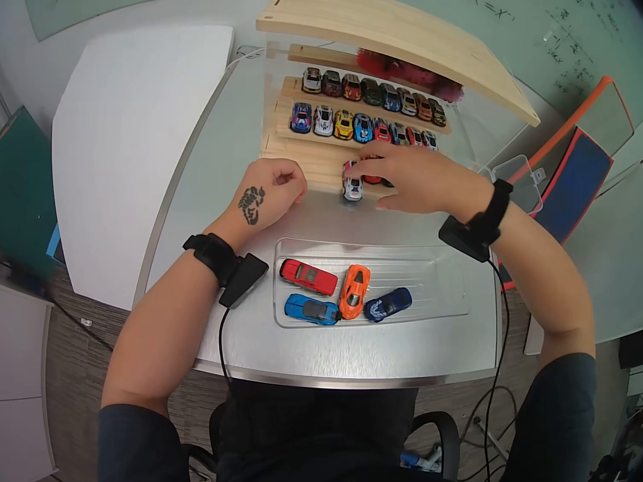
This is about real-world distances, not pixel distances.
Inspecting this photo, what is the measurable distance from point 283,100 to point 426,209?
335mm

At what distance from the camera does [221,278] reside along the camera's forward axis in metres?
0.289

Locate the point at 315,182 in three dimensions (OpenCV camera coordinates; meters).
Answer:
(-0.009, -0.090, 0.398)

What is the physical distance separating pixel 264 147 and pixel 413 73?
0.274m

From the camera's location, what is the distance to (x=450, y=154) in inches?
19.34

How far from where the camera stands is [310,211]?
1.259ft

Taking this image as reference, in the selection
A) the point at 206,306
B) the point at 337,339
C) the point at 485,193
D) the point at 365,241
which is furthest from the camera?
the point at 365,241

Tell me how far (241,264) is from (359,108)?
1.022 ft

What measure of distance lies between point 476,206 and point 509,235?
5.0 cm

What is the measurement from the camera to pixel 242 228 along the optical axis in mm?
294

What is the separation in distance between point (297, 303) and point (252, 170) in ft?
0.569

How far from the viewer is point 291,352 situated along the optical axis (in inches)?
12.06

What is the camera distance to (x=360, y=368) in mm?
318

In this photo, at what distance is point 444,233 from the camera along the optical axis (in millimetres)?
301

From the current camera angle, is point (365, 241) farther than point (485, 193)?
Yes

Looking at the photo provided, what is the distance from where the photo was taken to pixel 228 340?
29.9 centimetres

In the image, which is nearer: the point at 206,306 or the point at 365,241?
the point at 206,306

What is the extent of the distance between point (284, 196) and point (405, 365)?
28.4 cm

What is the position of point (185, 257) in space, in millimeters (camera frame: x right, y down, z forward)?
(-151, 18, 264)

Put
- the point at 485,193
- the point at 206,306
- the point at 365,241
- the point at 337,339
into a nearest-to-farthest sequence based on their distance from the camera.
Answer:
the point at 485,193, the point at 206,306, the point at 337,339, the point at 365,241

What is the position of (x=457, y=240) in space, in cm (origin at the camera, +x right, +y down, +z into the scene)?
(16.5, -0.1, 28.7)

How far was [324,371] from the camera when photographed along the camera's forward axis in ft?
1.013
